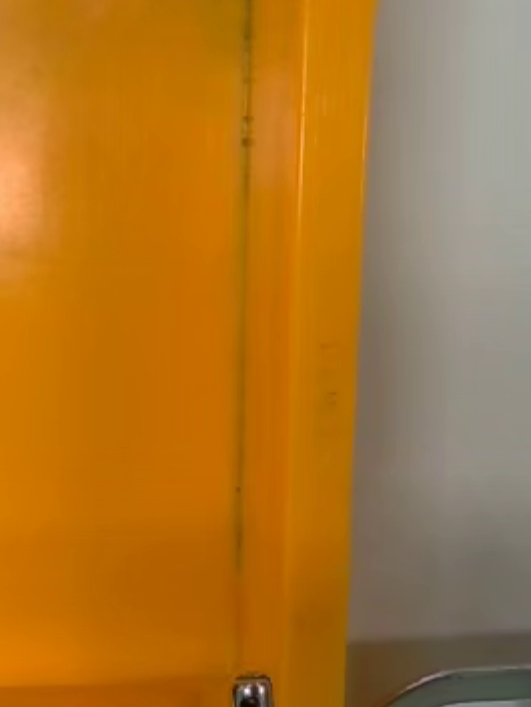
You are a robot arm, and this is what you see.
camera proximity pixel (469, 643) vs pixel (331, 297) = Pixel (331, 297)
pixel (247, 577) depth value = 24.7 cm
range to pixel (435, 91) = 24.2 cm
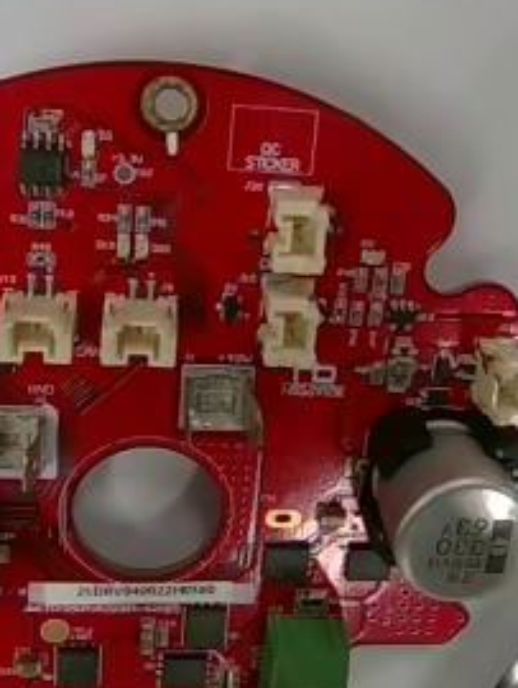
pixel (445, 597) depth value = 11.1 cm
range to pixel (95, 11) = 11.5 cm
